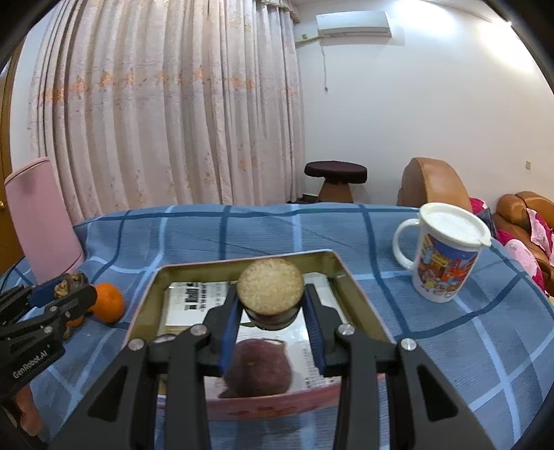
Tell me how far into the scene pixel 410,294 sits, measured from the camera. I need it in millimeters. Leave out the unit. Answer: 215
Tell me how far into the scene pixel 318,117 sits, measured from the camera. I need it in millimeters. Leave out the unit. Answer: 2146
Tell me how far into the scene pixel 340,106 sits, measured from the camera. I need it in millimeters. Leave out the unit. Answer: 1953
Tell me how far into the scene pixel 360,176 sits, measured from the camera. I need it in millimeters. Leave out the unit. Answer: 1772
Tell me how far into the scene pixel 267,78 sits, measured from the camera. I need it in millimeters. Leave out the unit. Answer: 1591
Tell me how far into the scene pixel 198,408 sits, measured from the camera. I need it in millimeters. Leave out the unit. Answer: 43
